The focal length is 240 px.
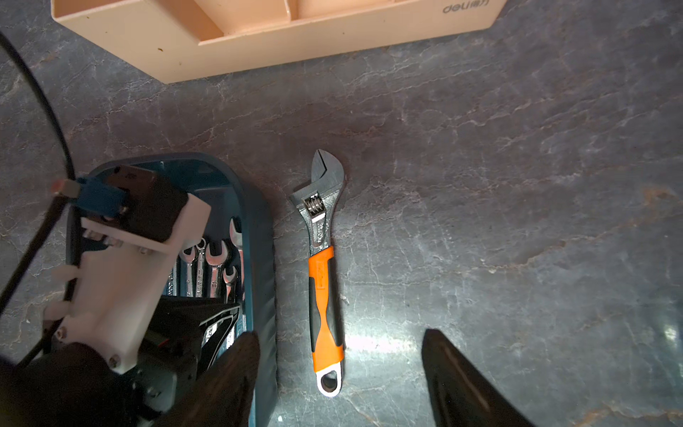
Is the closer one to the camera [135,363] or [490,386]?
[490,386]

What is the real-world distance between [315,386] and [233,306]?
0.103 metres

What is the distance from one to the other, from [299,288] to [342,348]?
0.207 ft

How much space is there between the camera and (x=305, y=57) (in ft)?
0.761

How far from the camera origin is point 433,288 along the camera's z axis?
0.681 ft

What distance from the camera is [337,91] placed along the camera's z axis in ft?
0.759

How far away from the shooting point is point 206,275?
0.245 metres

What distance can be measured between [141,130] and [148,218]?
21.1cm

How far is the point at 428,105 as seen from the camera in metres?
0.215

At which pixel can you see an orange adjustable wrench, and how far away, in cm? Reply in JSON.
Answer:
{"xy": [320, 281], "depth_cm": 21.1}

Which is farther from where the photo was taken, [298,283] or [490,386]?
[298,283]

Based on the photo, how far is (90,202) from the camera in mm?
117

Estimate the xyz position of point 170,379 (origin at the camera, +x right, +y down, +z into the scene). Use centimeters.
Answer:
(-8.5, 8.1, 12.3)

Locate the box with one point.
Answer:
(263,259)

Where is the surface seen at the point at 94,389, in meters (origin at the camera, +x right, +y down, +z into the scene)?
(-0.115, 0.079, 0.113)

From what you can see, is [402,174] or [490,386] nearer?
[490,386]

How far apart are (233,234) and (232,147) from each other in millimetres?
84

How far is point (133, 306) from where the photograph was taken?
0.125 meters

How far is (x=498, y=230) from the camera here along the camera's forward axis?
0.656ft
